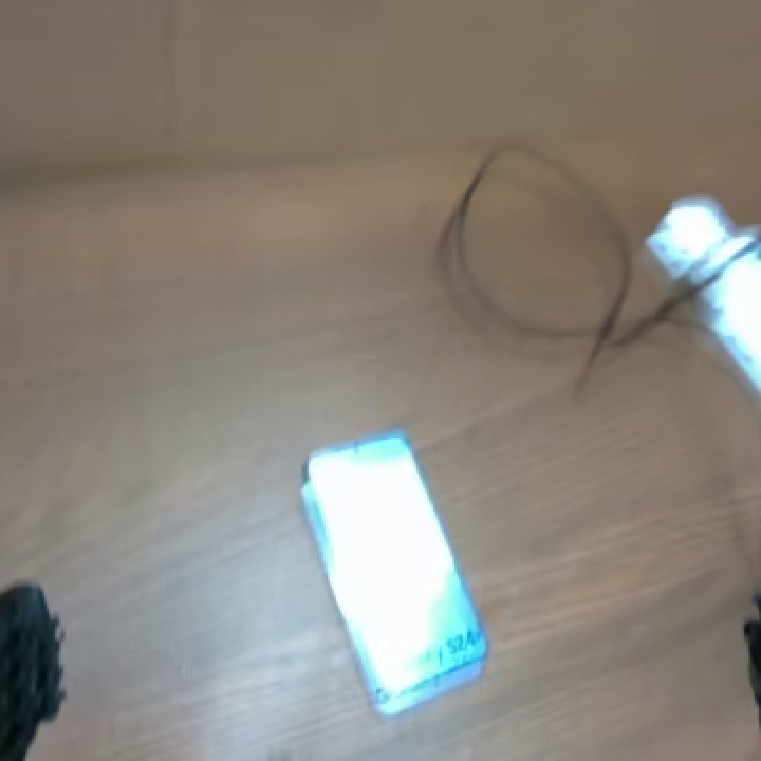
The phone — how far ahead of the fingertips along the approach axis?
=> In the pointing direction, the distance still to close between the jaws and the phone is 0.257 m.
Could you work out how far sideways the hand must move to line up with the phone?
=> The lateral offset of the phone from the gripper fingertips is 0.013 m right.
